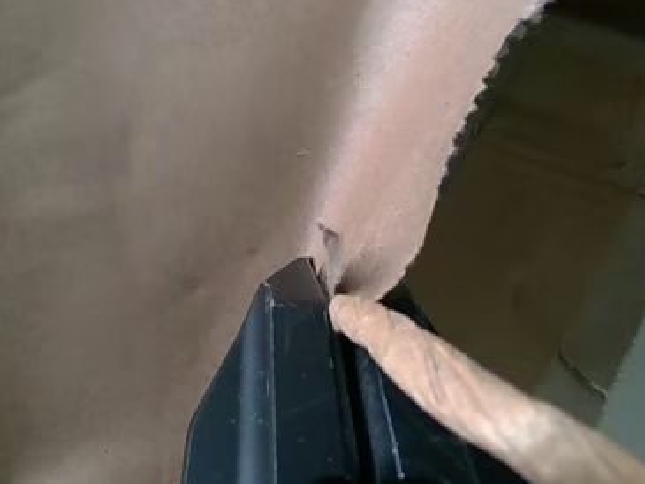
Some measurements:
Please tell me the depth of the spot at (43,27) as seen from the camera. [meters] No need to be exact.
Its depth is about 0.12 meters.

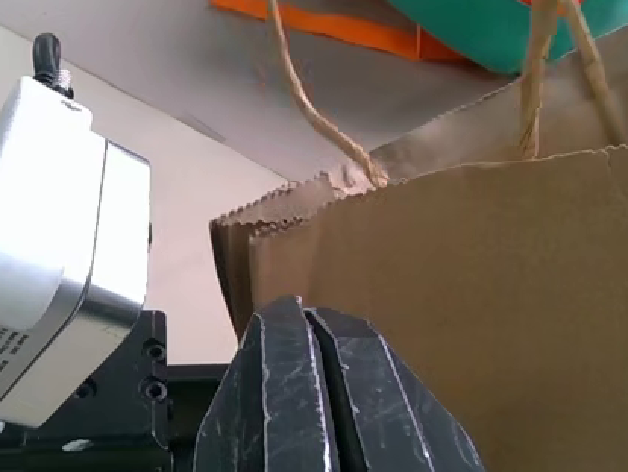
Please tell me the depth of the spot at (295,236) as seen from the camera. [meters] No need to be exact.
Its depth is about 0.12 meters.

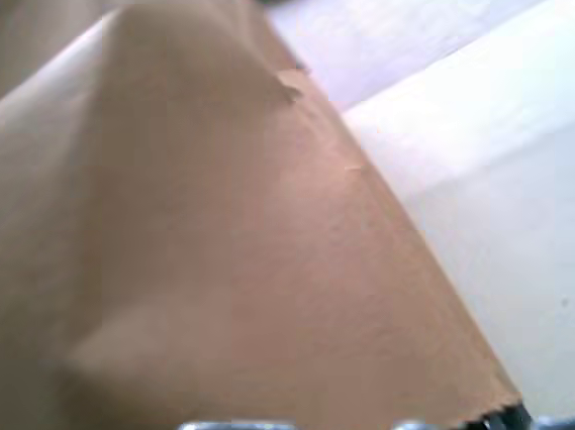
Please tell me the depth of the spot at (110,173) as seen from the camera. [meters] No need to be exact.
Its depth is about 0.16 meters.

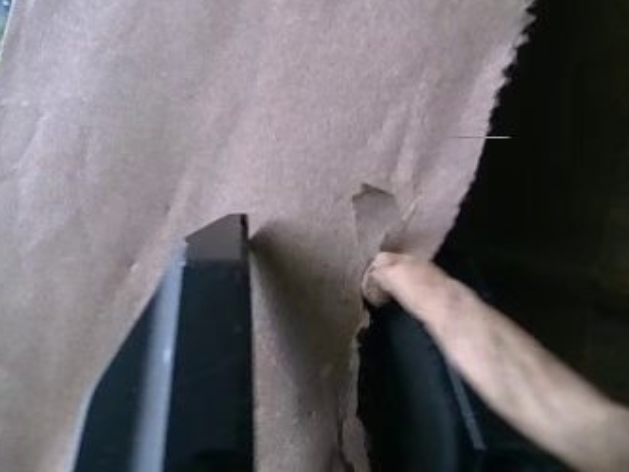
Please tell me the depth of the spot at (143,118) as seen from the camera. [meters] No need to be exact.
Its depth is about 0.12 meters.

